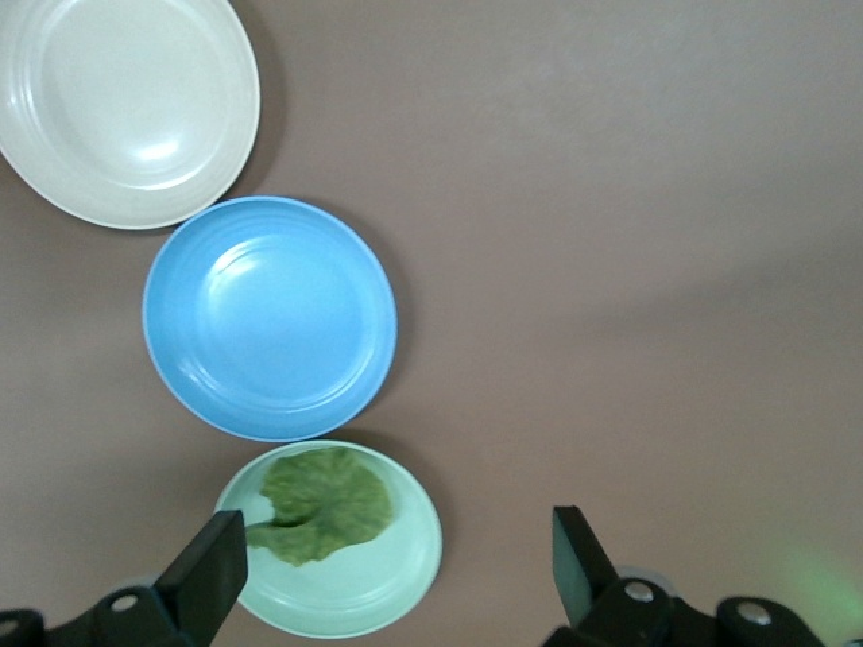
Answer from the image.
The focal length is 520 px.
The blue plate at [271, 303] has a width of 19.7 centimeters.
